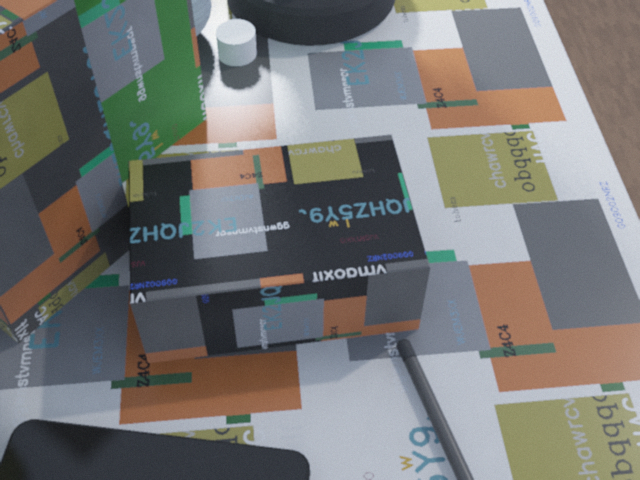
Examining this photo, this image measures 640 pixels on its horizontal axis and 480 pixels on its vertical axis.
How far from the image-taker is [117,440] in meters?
0.44

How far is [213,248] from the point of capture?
1.475ft

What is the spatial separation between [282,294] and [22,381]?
159mm

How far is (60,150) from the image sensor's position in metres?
0.43

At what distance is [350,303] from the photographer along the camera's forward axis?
18.08 inches

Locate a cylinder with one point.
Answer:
(236, 42)

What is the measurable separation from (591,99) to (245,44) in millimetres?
1211

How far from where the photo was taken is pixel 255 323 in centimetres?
46.1

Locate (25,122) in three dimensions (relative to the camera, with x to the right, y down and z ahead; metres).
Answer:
(-0.142, -0.057, 0.401)

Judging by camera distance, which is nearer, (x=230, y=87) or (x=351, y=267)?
(x=351, y=267)

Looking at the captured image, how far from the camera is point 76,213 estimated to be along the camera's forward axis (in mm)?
466

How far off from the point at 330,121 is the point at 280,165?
0.412 ft

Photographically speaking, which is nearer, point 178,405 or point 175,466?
point 175,466

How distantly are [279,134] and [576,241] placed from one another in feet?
0.71

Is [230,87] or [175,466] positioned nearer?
[175,466]

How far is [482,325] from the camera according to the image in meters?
0.49

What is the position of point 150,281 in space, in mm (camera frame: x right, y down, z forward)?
(-89, 22, 436)

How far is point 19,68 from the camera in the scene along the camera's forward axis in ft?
1.25
